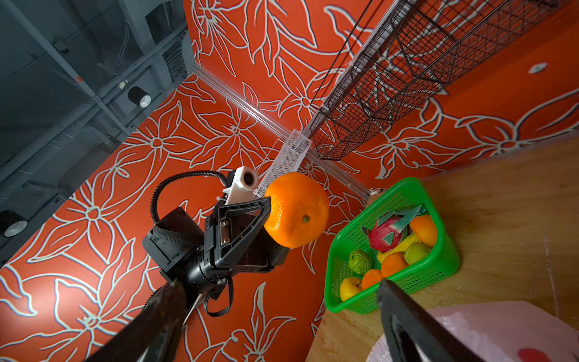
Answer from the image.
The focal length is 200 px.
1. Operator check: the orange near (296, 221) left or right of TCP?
right
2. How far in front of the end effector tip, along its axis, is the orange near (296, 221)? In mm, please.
95
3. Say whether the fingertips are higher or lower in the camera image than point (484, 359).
higher
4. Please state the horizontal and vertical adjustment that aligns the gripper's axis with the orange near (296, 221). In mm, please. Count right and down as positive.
15, 39
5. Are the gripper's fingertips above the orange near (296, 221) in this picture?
no
